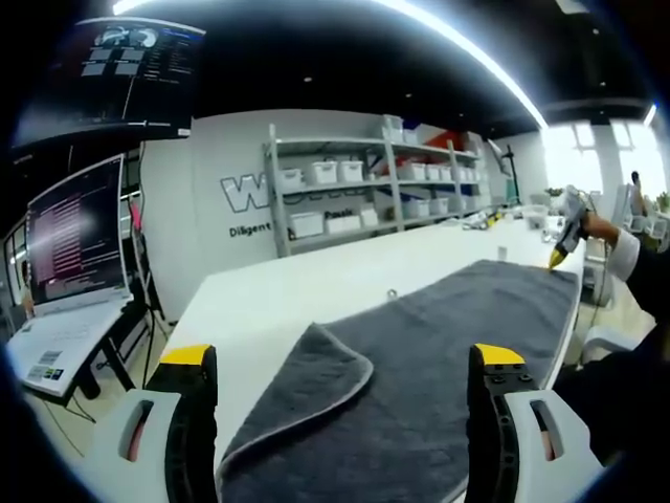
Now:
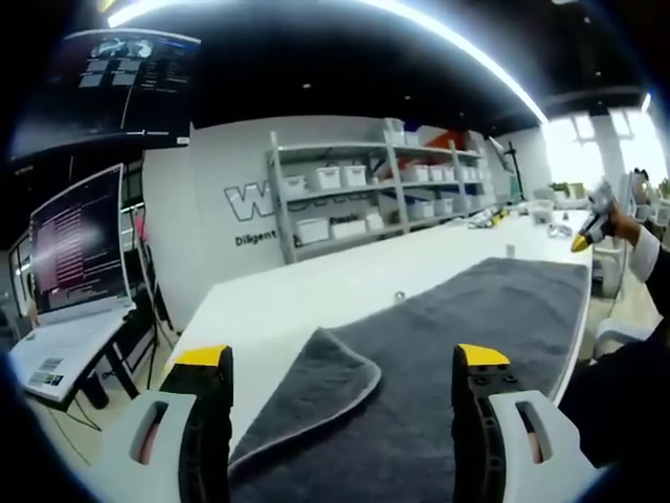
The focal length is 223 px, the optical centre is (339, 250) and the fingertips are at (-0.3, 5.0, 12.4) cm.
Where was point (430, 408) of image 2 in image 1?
[420, 402]
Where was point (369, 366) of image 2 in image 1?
[362, 361]
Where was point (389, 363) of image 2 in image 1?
[382, 358]
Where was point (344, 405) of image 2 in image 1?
[337, 398]
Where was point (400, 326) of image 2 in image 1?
[393, 323]
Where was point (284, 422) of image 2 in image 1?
[279, 414]
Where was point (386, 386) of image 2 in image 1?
[378, 380]
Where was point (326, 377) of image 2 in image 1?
[320, 371]
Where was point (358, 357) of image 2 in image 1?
[351, 352]
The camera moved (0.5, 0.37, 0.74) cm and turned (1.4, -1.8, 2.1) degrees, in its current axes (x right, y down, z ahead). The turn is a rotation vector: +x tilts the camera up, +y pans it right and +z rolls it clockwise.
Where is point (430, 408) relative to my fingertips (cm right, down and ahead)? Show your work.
Match in image 1: (420, 402)
Lens distortion: too large to triangulate
Depth ≈ 15.9 cm
Right of the camera ≈ 8.7 cm
Down from the camera ≈ 15.0 cm
Offset = (right, down, depth) - fingertips = (8.7, 15.0, 15.9) - (-0.3, 5.0, 12.4) = (9.0, 10.0, 3.5) cm
Between the fingers? no
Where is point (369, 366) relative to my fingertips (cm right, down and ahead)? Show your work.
Match in image 1: (362, 361)
Lens distortion: small
With the camera's turn undone = (362, 361) rotated by (-1.4, 1.8, -2.1) degrees = (374, 367)
Disparity in x = 374 - 369 = 5 px, too small to triangulate
Depth ≈ 23.4 cm
Right of the camera ≈ 3.6 cm
Down from the camera ≈ 13.6 cm
Offset = (right, down, depth) - fingertips = (3.6, 13.6, 23.4) - (-0.3, 5.0, 12.4) = (3.9, 8.6, 11.0) cm
Between the fingers? no
